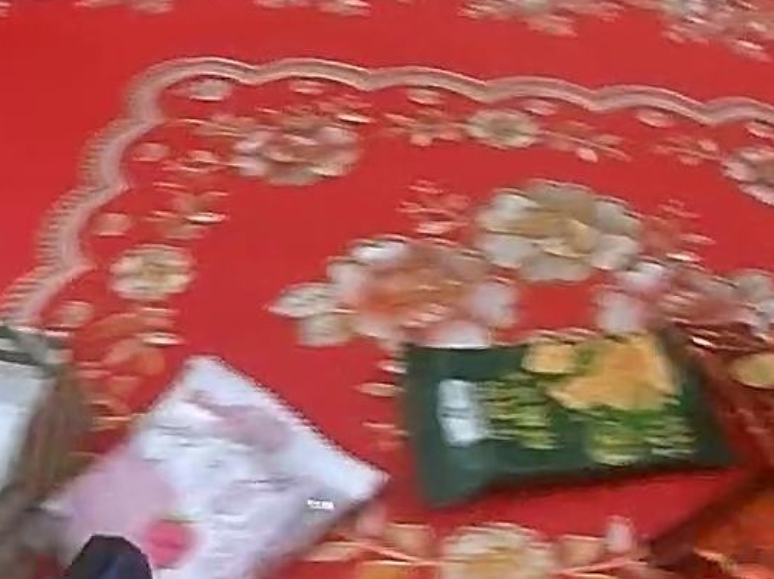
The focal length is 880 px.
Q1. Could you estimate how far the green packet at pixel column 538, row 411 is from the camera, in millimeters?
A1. around 250 millimeters

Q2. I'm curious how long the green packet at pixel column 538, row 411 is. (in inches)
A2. around 3.6 inches

